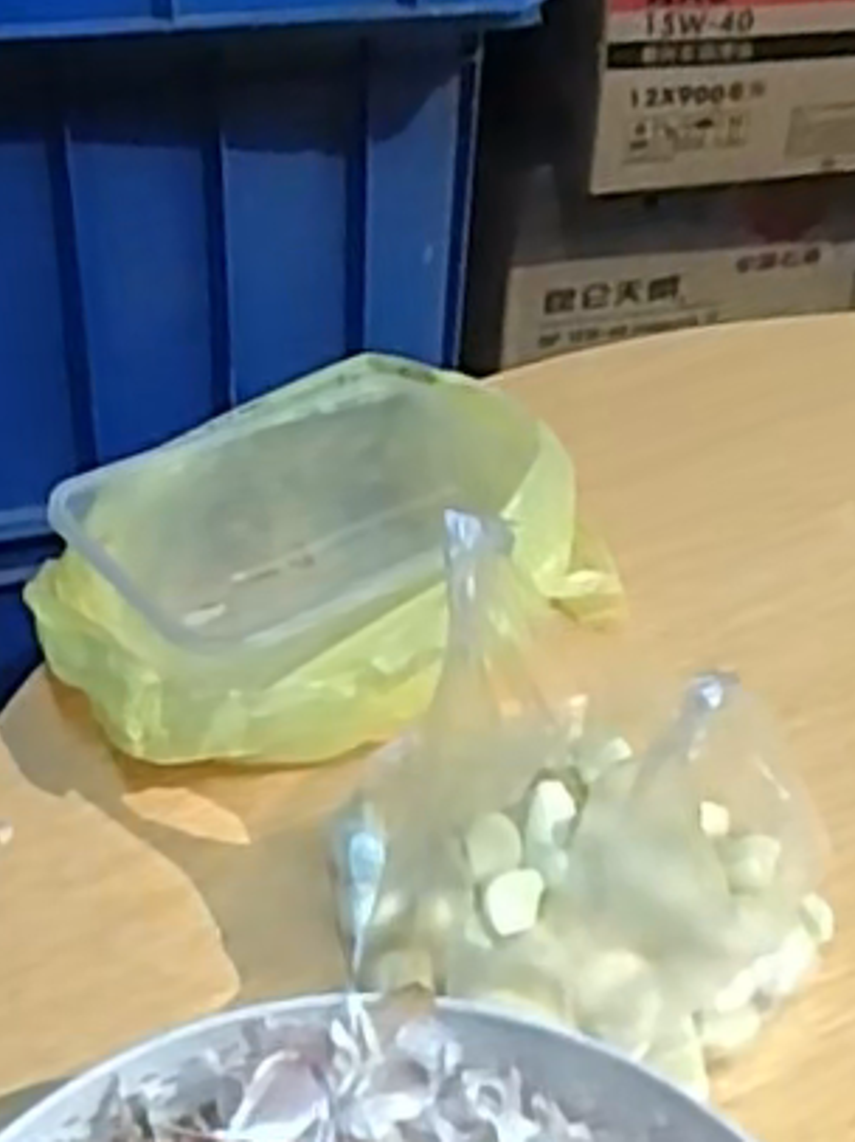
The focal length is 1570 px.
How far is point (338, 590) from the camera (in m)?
0.56
